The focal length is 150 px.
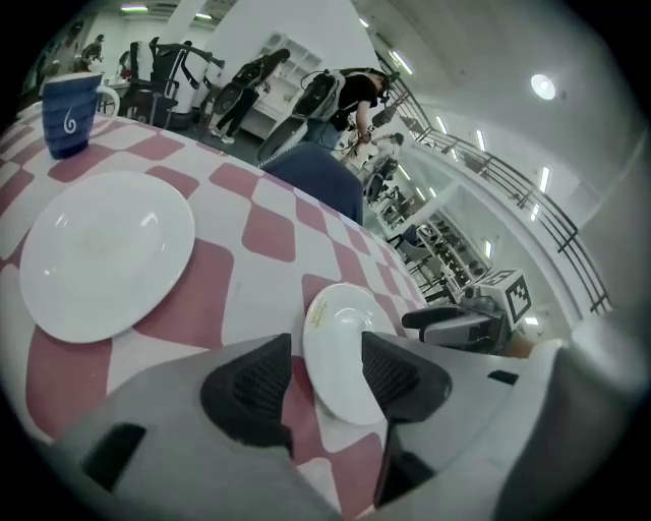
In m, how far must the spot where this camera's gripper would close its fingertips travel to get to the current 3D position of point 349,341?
0.055

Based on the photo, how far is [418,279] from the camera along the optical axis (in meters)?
2.948

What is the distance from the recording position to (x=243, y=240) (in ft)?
0.477

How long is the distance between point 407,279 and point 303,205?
1.177 ft

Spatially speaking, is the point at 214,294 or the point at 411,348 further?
the point at 214,294

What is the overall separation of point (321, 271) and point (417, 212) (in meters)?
4.400

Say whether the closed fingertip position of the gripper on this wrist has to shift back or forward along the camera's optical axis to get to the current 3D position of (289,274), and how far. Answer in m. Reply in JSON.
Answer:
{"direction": "forward", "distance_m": 0.050}

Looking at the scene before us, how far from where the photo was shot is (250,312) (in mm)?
110

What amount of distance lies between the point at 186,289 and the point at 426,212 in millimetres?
4508

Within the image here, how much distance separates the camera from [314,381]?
0.319 feet

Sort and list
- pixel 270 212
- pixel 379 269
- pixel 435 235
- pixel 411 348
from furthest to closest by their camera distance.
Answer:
pixel 435 235
pixel 379 269
pixel 270 212
pixel 411 348

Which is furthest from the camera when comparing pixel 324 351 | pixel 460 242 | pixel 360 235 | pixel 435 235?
pixel 435 235

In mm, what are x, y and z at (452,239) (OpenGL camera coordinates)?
(3106, 497, -3141)

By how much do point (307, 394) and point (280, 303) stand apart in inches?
3.11

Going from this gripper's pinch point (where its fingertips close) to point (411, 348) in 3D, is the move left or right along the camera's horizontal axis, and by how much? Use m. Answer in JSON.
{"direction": "right", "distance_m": 0.033}

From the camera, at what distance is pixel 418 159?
3.761 meters

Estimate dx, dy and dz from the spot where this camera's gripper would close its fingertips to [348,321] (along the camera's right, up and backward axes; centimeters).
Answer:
(1.8, -1.7, -5.7)

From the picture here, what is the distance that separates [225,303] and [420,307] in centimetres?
43.0

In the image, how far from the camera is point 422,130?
3.632 metres

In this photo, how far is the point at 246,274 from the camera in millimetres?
127

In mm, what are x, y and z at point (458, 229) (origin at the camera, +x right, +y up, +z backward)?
(3211, 737, -3014)

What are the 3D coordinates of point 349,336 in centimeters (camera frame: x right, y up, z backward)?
(2.6, -8.2, -15.4)

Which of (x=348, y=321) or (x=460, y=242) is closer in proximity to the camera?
(x=348, y=321)

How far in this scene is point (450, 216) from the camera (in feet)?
10.526

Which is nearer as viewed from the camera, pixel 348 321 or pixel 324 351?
pixel 324 351

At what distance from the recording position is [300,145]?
0.385m

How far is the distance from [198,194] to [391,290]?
0.352m
